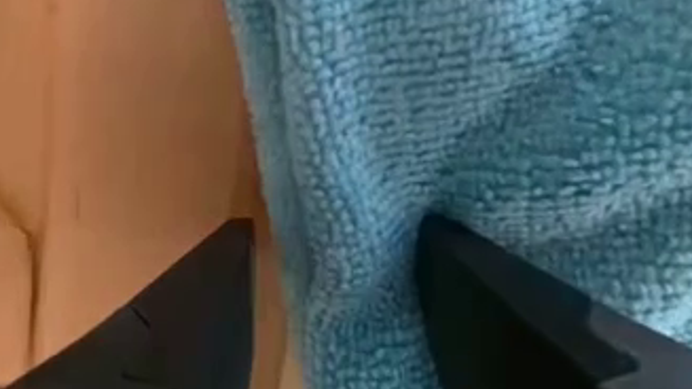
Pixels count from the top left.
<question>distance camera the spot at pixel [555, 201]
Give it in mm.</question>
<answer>100 mm.</answer>
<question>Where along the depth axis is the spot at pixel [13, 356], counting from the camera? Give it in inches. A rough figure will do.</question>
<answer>5 in.</answer>
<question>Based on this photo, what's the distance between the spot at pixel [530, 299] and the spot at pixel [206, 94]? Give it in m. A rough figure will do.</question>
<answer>0.05 m.</answer>
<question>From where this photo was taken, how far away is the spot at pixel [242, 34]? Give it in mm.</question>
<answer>94 mm.</answer>
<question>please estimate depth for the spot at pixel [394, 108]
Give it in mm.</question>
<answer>97 mm.</answer>
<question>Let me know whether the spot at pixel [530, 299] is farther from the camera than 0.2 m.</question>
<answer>No.</answer>
